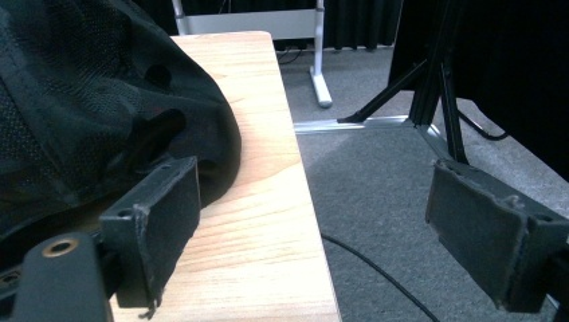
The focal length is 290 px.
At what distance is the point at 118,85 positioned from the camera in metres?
0.14

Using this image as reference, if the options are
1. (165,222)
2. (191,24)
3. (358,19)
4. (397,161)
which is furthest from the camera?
(358,19)

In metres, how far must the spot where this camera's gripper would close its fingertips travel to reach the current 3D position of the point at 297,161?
0.09

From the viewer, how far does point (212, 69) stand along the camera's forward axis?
1.159 feet

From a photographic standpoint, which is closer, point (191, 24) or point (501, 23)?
point (501, 23)

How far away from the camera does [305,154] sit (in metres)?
1.22

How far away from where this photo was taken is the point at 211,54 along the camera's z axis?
0.40m

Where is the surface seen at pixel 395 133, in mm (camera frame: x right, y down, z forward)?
(502, -123, 1314)

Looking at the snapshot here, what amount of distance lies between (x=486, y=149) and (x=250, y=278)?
143.1 centimetres

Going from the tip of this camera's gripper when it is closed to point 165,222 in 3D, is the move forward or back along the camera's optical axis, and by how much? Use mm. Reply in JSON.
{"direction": "back", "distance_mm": 39}

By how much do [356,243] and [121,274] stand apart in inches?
34.43

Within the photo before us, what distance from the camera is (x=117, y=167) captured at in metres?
0.12

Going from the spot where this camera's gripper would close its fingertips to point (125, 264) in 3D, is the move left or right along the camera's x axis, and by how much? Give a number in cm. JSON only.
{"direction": "left", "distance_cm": 4.4}

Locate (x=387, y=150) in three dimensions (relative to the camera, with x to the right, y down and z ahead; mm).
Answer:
(431, -41, 1217)

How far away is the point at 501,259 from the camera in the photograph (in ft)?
0.22

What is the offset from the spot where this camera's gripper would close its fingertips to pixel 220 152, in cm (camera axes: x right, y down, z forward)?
(-4.5, -1.1, 5.6)

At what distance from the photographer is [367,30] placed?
212.3 cm

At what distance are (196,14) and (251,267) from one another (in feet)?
6.17

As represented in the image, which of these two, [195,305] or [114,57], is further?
[114,57]

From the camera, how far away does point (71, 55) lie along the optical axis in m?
0.13

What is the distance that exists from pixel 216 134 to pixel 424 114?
1305mm

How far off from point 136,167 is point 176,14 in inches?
65.19

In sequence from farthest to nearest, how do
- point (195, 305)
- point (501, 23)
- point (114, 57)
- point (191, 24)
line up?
point (191, 24) → point (501, 23) → point (114, 57) → point (195, 305)

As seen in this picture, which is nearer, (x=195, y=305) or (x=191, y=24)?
(x=195, y=305)

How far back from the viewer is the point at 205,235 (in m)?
0.16

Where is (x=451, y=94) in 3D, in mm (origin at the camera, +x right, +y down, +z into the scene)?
(613, -242, 1060)
